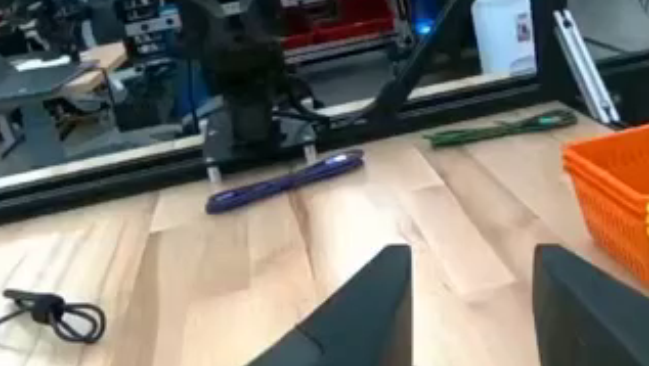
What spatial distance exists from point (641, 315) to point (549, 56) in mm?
747

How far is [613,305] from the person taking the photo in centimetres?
7.6

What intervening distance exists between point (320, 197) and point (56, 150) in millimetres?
2141

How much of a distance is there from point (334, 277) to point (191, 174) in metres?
0.317

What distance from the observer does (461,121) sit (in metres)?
0.781

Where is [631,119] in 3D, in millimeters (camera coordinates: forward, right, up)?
(799, 392, 81)

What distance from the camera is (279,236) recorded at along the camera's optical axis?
588 mm

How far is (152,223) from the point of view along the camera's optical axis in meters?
0.675

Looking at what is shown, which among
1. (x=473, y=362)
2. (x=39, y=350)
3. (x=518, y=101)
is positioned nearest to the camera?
(x=473, y=362)

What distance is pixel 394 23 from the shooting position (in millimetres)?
4566

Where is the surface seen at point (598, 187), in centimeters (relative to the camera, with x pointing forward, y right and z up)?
(41.2, 17.9, -0.3)

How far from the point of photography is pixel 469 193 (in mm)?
589

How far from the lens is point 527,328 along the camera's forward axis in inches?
15.48

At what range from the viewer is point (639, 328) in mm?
70

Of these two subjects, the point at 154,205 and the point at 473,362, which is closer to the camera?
the point at 473,362

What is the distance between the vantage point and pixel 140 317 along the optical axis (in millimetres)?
508

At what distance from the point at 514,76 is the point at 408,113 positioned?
164 mm

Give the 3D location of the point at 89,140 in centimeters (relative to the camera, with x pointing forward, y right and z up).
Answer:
(250.1, -82.8, 15.6)

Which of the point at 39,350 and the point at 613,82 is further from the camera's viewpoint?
the point at 613,82

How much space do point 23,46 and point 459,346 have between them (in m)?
2.901

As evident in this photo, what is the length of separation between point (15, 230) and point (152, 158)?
6.44 inches

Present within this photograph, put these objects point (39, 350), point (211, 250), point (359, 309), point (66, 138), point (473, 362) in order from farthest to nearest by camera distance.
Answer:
point (66, 138) > point (211, 250) > point (39, 350) > point (473, 362) > point (359, 309)

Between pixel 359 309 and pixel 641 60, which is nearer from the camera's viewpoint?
pixel 359 309
